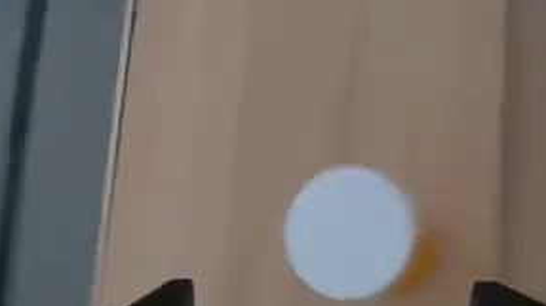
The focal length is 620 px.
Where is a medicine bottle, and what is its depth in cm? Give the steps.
Pixel: (349, 232)
Opposite edges: (284, 244), (419, 221)
Span in the image = √((419 - 284)² + (244 - 221)²) = 137 px
True span ≈ 4.7 cm
Depth = focal length × true span / span in the image = 620 × 4.7 / 137 = 21.3 cm
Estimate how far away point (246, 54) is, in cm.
31.1
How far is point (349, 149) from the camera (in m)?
0.28
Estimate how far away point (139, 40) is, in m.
0.34
